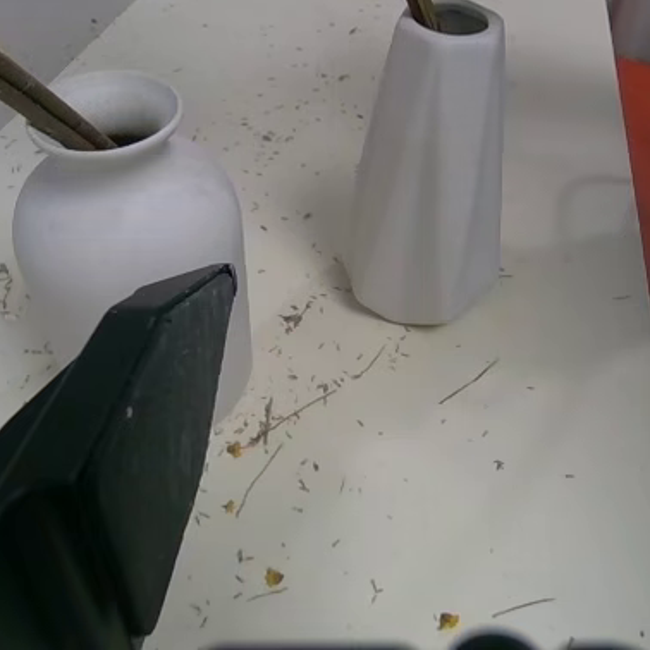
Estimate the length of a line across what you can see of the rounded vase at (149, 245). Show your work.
Real span ≈ 7.3 cm
Edges: (17, 255), (243, 239)
Span in pixels = sqrt((243 - 17)^2 + (255 - 239)^2) = 227 px
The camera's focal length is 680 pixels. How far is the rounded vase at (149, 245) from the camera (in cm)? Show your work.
Depth = focal length * real span / span in pixels = 680 * 7.3 / 227 = 21.9 cm
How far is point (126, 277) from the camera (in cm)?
21.0
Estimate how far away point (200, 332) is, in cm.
9.0
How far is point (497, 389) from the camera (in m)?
0.31
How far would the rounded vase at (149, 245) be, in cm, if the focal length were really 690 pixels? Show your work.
Depth = focal length * real span / span in pixels = 690 * 7.3 / 227 = 22.2 cm
